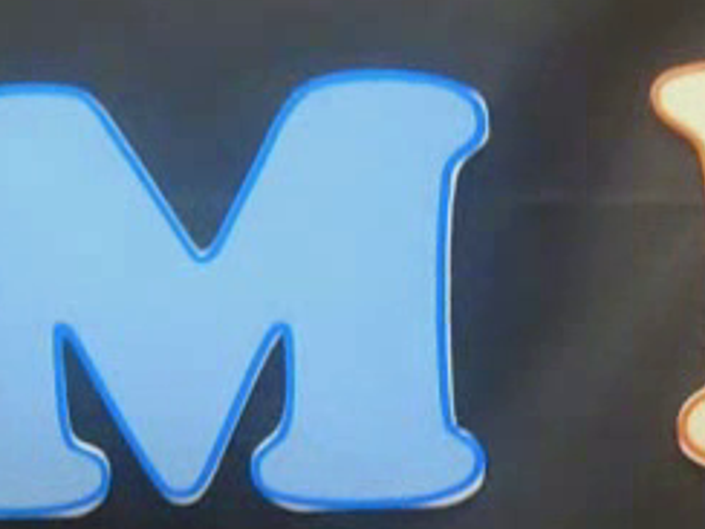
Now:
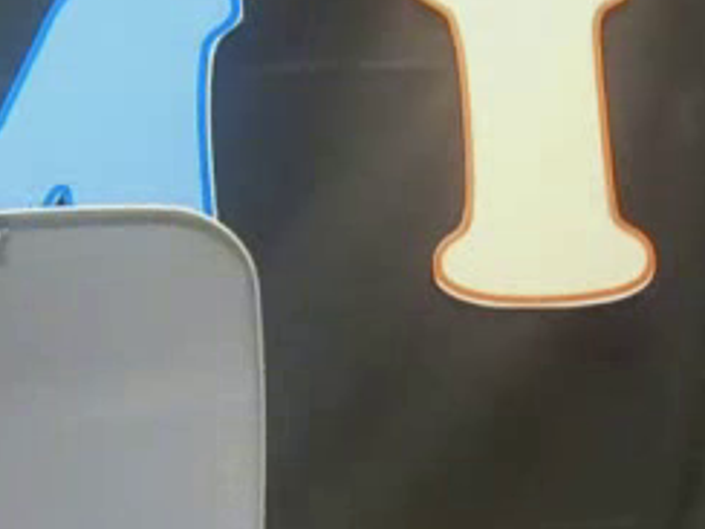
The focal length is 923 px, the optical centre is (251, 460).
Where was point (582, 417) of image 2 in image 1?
out of view
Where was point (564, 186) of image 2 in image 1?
out of view
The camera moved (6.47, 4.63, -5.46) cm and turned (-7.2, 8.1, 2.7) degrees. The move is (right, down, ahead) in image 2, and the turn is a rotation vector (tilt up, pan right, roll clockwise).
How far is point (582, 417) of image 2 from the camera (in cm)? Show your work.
Same point in image 1: out of view, so can't triangulate
Estimated depth ≈ 65.1 cm
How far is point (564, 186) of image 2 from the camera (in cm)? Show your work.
Same point in image 1: out of view, so can't triangulate
Estimated depth ≈ 60.3 cm
